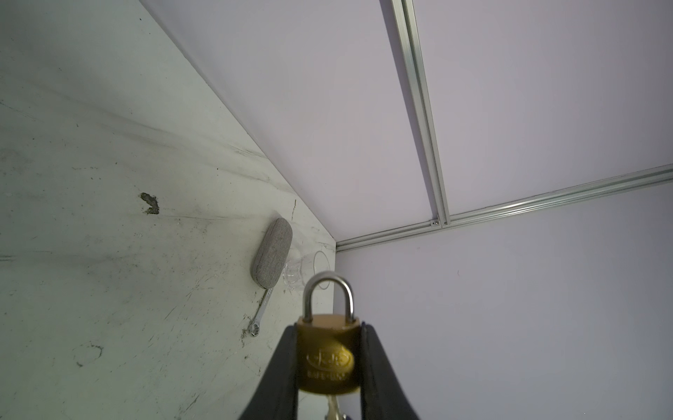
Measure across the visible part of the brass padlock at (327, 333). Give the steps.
Physical size ≈ 2.2 cm
Edges: (297, 333), (359, 333)
Apparent size = 359 - 297 = 62 px
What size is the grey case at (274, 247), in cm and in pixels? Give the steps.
Physical size ≈ 15.2 cm
Edges: (260, 285), (285, 219)
Apparent size = sqrt((285 - 260)^2 + (285 - 219)^2) = 71 px
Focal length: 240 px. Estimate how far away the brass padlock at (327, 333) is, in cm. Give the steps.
Depth = focal length * physical size / apparent size = 240 * 2.2 / 62 = 8.5 cm
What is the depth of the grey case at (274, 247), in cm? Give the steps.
Depth = focal length * physical size / apparent size = 240 * 15.2 / 71 = 51.4 cm
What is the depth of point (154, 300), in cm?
30.8
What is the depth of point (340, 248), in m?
0.92
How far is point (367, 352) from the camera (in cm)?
7.4
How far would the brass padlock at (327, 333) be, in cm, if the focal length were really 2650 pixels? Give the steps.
Depth = focal length * physical size / apparent size = 2650 * 2.2 / 62 = 94.0 cm
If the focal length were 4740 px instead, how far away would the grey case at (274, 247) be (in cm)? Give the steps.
Depth = focal length * physical size / apparent size = 4740 * 15.2 / 71 = 1014.8 cm
